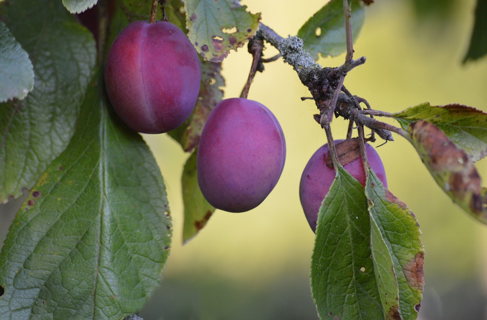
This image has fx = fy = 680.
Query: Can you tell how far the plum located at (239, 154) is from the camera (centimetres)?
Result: 26.8 cm.
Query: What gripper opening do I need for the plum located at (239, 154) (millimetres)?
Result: 35 mm.
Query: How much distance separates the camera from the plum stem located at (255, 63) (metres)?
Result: 0.282 m.
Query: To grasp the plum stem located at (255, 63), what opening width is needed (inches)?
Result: 0.2 in.
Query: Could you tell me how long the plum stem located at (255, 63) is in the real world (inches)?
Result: 1.0 in.
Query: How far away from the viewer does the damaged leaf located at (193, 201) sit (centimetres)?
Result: 32.8 cm.
